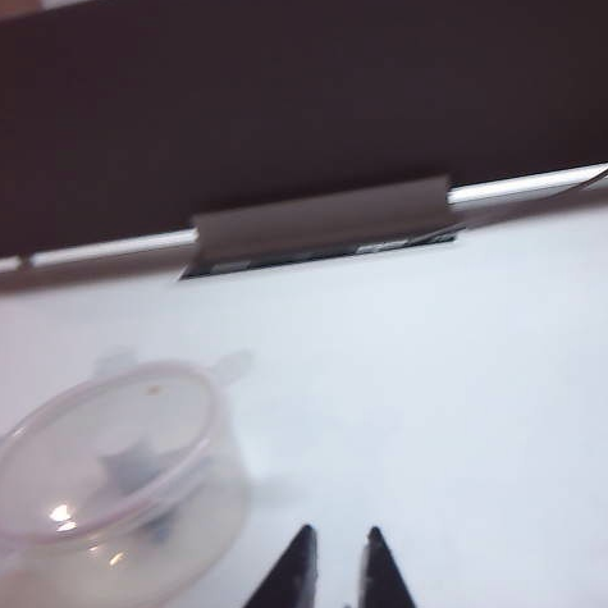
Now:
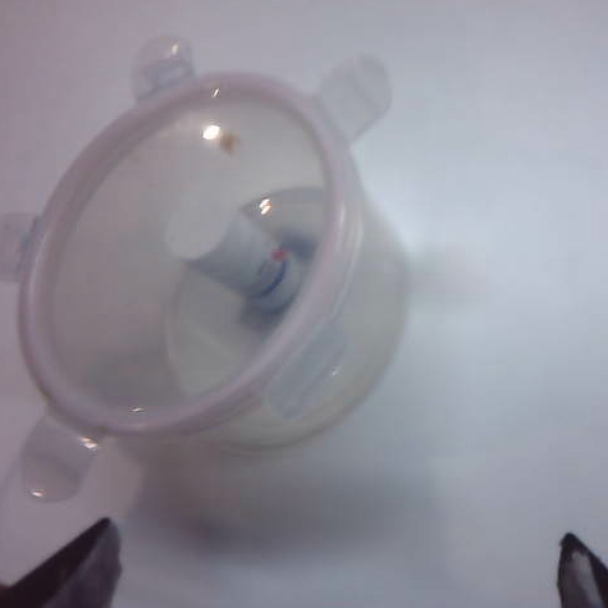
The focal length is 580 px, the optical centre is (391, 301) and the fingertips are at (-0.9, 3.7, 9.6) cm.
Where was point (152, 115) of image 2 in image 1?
[104, 383]
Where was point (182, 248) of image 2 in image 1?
[105, 448]
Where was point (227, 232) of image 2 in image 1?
[138, 441]
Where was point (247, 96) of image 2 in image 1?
[170, 371]
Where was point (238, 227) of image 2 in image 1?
[146, 441]
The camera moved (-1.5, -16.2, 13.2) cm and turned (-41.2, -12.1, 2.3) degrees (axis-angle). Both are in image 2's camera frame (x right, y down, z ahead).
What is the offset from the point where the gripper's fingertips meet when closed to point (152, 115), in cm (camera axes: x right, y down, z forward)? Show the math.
Match in image 1: (104, 383)
Lens distortion: small
Without the rotation = (104, 383) rotated by (41.2, 12.1, -2.3) degrees = (209, -55)
Shift in y = -55 - 115 = -170 px
Pixels from centre = -55 - 301 = -356 px
Depth = (focal length * move down - pixels from centre * move ahead) / shift = (580 * (-16.2) - (-356) * 13.2) / (-170) = (-9396 - (-4699.2)) / (-170) = -4696.8 / (-170) = 27.6 cm
Right of the camera: about -11.2 cm
Down from the camera: about -8.8 cm
From the fingertips = (right, down, depth) - fingertips = (-11.2, -8.8, 27.6) - (-0.9, 3.7, 9.6) = (-10.3, -12.5, 18.0) cm
Would the fingertips close on that exact spot? no
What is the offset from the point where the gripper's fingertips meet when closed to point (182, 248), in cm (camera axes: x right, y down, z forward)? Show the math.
Match in image 1: (105, 448)
Lens distortion: small
Without the rotation = (105, 448) rotated by (41.2, 12.1, -2.3) degrees = (230, 19)
Shift in y = 19 - 248 = -229 px
Pixels from centre = 19 - 301 = -282 px
Depth = (focal length * move down - pixels from centre * move ahead) / shift = (580 * (-16.2) - (-282) * 13.2) / (-229) = (-9396 - (-3722.4)) / (-229) = -5673.6 / (-229) = 24.8 cm
Right of the camera = (x - centre x) * depth / focal length = (182 - 391) * 24.8 / 580 = -8.9 cm
Down from the camera = (y - centre y) * depth / focal length = (248 - 301) * 24.8 / 580 = -2.3 cm
From the fingertips = (right, down, depth) - fingertips = (-8.9, -2.3, 24.8) - (-0.9, 3.7, 9.6) = (-8.0, -6.0, 15.2) cm
Would the fingertips close on that exact spot? no
